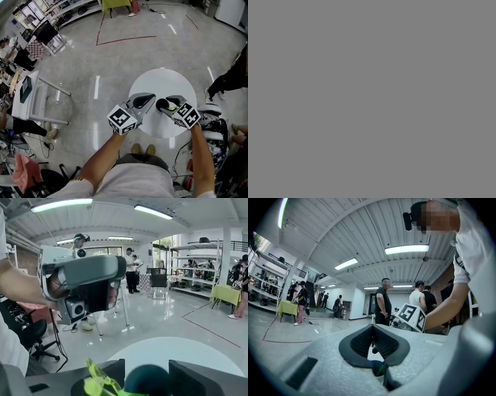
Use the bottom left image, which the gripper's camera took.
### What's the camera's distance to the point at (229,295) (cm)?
133.5 centimetres

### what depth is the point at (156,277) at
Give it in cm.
295.2 centimetres

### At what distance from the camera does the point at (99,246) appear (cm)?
559.4 centimetres

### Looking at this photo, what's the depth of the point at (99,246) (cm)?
559.4 centimetres

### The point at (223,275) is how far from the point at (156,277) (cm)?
252.9 centimetres

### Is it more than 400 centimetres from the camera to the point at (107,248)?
yes

